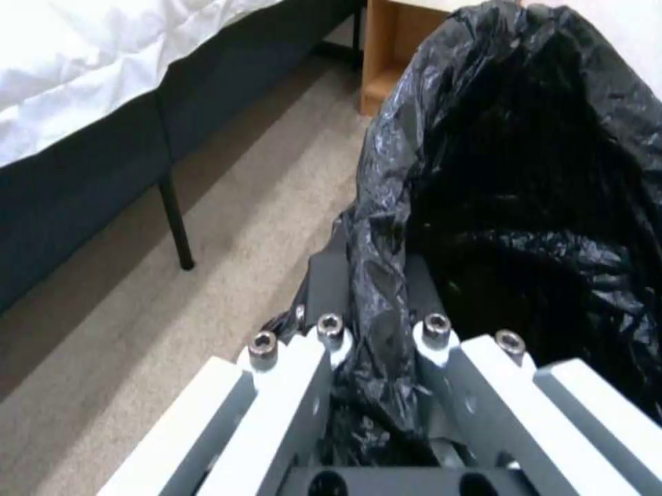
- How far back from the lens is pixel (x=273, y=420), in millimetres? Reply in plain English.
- Along the camera's viewing axis, pixel (x=273, y=420) is 71 millimetres out.
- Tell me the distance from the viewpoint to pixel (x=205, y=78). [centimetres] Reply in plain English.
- From the lens, pixel (x=205, y=78) is about 59.9 centimetres away.
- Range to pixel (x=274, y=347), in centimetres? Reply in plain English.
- Looking through the camera, pixel (x=274, y=347) is about 9.0 centimetres away.
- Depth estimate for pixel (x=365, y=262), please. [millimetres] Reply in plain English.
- The range from the camera to pixel (x=365, y=262) is 102 millimetres.
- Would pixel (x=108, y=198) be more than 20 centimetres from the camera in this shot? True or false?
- true
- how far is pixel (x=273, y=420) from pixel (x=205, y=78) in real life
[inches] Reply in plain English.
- Going straight from pixel (x=205, y=78) to pixel (x=273, y=420) covers 24.5 inches.
